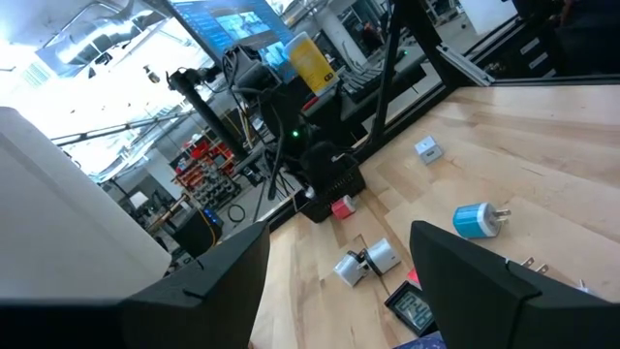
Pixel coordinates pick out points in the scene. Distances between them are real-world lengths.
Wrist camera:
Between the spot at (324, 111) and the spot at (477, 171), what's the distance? 69.2 centimeters
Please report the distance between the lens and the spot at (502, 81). 59.1 centimeters
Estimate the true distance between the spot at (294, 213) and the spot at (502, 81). 52.4 centimeters
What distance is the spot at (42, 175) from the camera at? 30.9 centimeters
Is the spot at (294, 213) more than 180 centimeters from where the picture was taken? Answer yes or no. No
